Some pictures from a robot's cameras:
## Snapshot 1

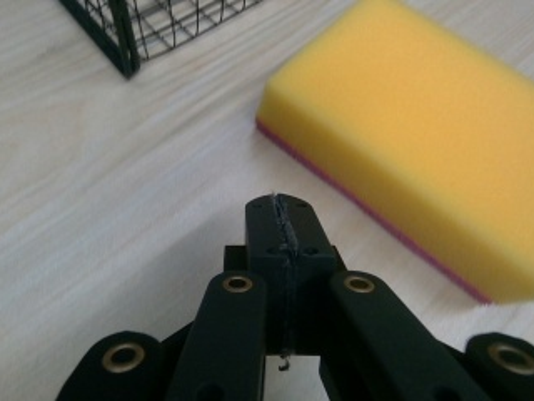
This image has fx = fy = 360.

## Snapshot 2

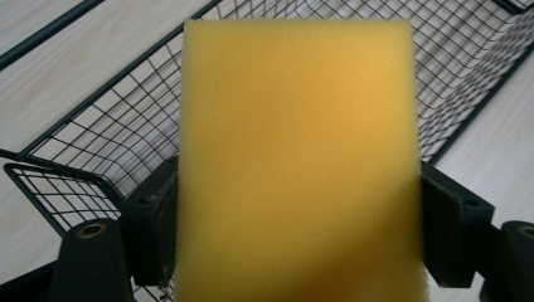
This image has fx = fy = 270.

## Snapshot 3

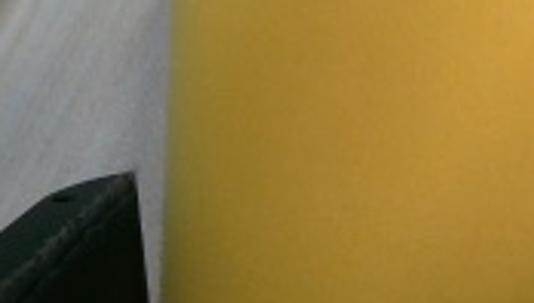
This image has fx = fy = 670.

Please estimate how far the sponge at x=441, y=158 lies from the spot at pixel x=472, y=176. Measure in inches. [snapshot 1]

Looks like 0.4 in.

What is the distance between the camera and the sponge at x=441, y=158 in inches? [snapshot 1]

It's about 4.8 in away.

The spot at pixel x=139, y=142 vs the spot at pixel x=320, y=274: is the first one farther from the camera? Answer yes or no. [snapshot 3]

yes

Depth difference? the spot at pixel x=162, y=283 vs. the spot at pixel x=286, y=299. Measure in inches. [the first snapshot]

It's 1.8 in farther away.

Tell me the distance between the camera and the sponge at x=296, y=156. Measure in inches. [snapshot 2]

The camera is 2.9 in from the sponge at x=296, y=156.

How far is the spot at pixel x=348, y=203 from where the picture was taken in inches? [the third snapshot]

I'd say 3.4 in.

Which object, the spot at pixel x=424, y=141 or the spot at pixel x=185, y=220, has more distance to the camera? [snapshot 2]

I think the spot at pixel x=424, y=141.

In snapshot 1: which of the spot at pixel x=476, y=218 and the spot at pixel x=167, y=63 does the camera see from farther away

The farther one is the spot at pixel x=167, y=63.

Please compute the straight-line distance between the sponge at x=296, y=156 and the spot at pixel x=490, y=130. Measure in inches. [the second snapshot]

They're about 9.1 in apart.

